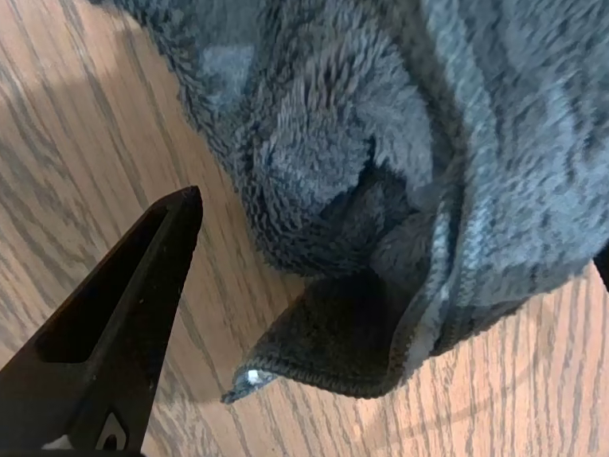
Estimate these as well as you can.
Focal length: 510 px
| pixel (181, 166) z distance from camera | 14.4 centimeters |
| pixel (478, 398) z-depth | 21.0 centimeters |
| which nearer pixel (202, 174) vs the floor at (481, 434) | pixel (202, 174) |
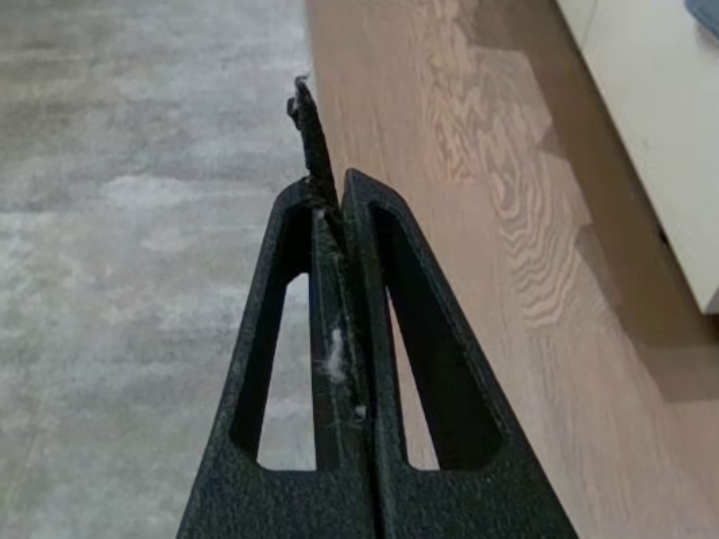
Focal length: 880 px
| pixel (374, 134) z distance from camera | 155.5 centimeters |
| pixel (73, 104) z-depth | 155.4 centimeters |
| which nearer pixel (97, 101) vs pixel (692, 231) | pixel (692, 231) |
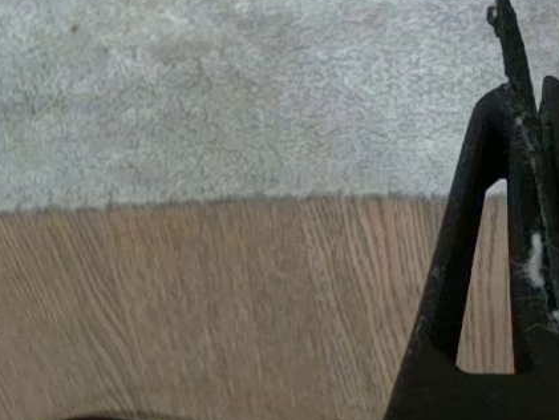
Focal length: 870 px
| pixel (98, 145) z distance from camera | 52.0 centimeters |
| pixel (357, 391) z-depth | 57.7 centimeters |
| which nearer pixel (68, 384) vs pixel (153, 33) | pixel (153, 33) |
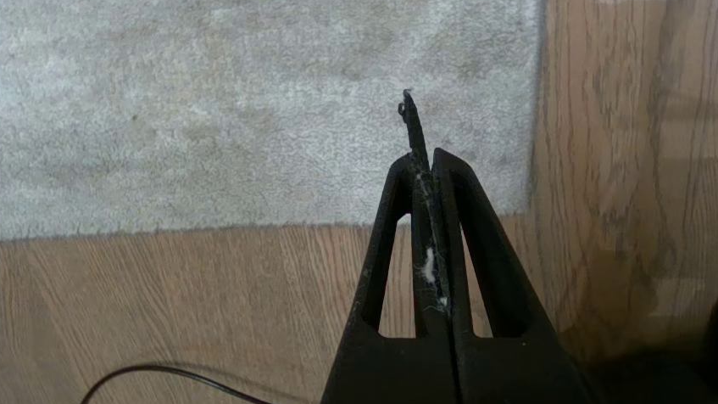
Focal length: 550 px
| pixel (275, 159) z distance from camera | 47.3 centimeters |
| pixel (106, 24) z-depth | 43.7 centimeters |
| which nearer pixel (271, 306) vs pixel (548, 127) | pixel (548, 127) |
